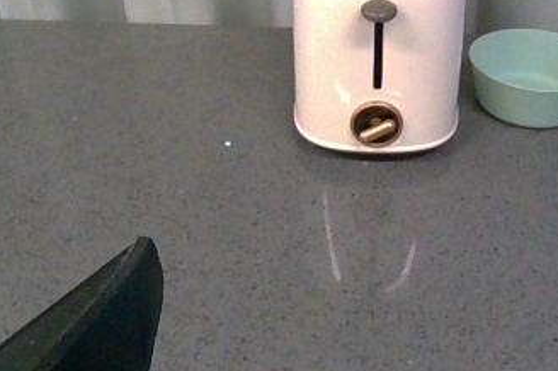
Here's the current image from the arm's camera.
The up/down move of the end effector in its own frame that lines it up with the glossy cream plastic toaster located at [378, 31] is 11.0 centimetres down.
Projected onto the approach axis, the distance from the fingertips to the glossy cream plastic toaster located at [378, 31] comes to 36.1 centimetres.
